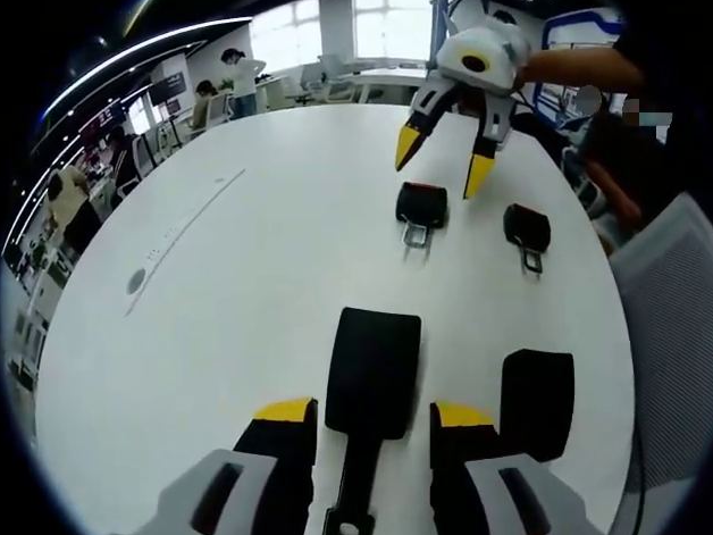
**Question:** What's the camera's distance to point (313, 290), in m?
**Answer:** Roughly 0.190 m.

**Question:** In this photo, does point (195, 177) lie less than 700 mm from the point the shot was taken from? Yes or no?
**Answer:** Yes

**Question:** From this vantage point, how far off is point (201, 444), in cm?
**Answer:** Close to 11.4 cm.

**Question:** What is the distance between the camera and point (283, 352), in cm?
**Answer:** About 15.9 cm from the camera.

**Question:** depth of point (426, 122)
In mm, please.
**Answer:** Depth: 204 mm.

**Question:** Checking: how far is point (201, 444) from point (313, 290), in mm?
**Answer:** Close to 158 mm.

